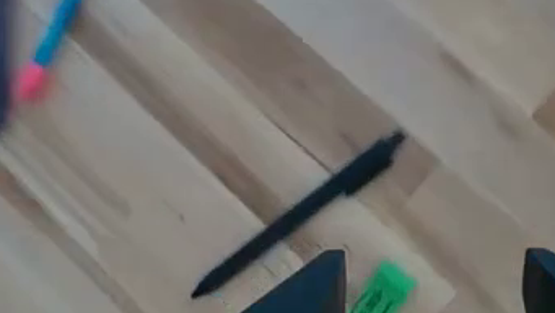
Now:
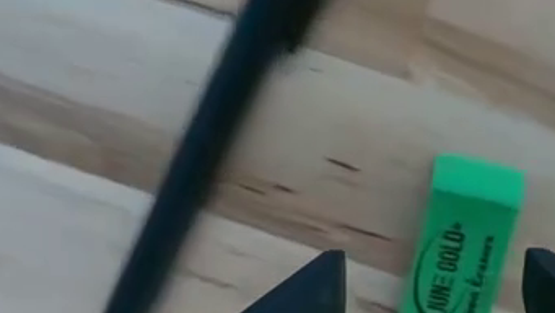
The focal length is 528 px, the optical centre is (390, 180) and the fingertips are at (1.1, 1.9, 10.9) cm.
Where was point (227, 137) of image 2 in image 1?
[306, 217]
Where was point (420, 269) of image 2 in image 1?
[357, 305]
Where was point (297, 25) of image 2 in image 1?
[353, 188]
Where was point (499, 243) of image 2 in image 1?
[394, 305]
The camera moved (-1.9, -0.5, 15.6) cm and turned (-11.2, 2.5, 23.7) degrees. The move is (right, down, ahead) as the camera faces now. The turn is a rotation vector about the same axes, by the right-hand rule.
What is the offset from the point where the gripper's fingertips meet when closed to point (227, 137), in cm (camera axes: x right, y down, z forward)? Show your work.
Match in image 1: (306, 217)
Lens distortion: small
With the camera's turn undone = (306, 217) rotated by (11.2, -2.5, -23.7) degrees = (284, 152)
Disparity in x = 284 − 227 = 57 px
Pixels from centre = 284 − 390 = -106 px
Depth = (focal length × move right − pixels from centre × move ahead) / disparity = (528 × (-1.9) − (-106) × 15.6) / 57 = (-1003.2 − (-1653.6)) / 57 = 650.4 / 57 = 11.4 cm
Right of the camera = (x − centre x) × depth / focal length = (227 − 390) × 11.4 / 528 = -3.5 cm
Down from the camera = (y − centre y) × depth / focal length = (137 − 180) × 11.4 / 528 = -0.9 cm
Offset = (right, down, depth) − fingertips = (-3.5, -0.9, 11.4) − (1.1, 1.9, 10.9) = (-4.6, -2.8, 0.5) cm
Between the fingers? no
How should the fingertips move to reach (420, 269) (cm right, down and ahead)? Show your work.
Match in image 1: (357, 305)
Lens distortion: small
With the camera's turn undone = (357, 305) rotated by (11.2, -2.5, -23.7) degrees = (367, 210)
Disparity in y = 210 − 269 = -59 px
Pixels from centre = 210 − 180 = 30 px
Depth = (focal length × move down − pixels from centre × move ahead) / disparity = (528 × (-0.5) − 30 × 15.6) / (-59) = (-264 − 468) / (-59) = -732 / (-59) = 12.4 cm
Right of the camera = (x − centre x) × depth / focal length = (420 − 390) × 12.4 / 528 = 0.7 cm
Down from the camera = (y − centre y) × depth / focal length = (269 − 180) × 12.4 / 528 = 2.1 cm
Offset = (right, down, depth) − fingertips = (0.7, 2.1, 12.4) − (1.1, 1.9, 10.9) = (-0.4, 0.2, 1.5) cm
Between the fingers? maybe
